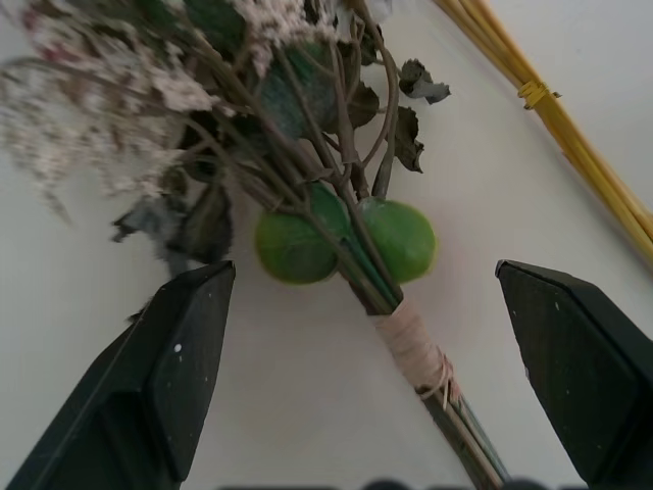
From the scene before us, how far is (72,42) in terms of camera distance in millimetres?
93

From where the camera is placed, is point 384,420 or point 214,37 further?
point 384,420

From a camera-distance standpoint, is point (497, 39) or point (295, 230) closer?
point (295, 230)

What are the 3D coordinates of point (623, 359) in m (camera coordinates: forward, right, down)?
(0.061, 0.046, 0.017)

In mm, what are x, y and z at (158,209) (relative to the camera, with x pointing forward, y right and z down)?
(110, -46, -10)

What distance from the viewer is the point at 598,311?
69 mm

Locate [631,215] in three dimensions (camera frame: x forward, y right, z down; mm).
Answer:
(136, 104, -11)

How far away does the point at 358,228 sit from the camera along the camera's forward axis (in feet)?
0.346

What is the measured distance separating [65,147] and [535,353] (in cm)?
12.4

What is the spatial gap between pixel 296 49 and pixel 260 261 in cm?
5.6

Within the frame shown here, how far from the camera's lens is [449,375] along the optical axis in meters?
0.113

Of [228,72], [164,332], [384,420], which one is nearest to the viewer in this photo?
[164,332]

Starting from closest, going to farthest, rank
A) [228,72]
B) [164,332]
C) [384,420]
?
1. [164,332]
2. [228,72]
3. [384,420]

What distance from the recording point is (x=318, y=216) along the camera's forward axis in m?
0.105

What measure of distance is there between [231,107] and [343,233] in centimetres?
4.2

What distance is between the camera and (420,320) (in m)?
0.114

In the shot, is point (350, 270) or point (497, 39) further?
point (497, 39)

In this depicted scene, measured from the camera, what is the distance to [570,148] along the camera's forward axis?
0.455 feet

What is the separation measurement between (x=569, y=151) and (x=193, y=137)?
0.125m

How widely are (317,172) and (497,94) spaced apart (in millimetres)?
90

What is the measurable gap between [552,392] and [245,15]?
10.3 centimetres

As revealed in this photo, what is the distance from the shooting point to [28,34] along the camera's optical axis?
0.314 ft

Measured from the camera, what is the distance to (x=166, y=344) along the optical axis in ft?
0.211
